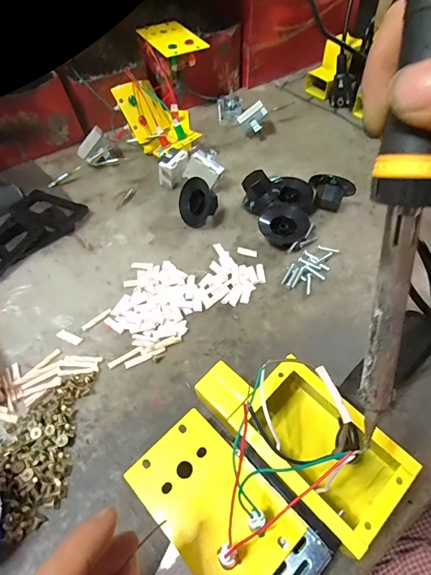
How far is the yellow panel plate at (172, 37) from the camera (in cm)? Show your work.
Edge pixels: (136, 30), (209, 47)
True size ≈ 9.5 cm
Size in the image = √((209 − 136)² + (47 − 30)²) = 75 px
Focal length ≈ 380 px
Depth = focal length × true size ÷ size in the image = 380 × 9.5 ÷ 75 = 48.1 cm
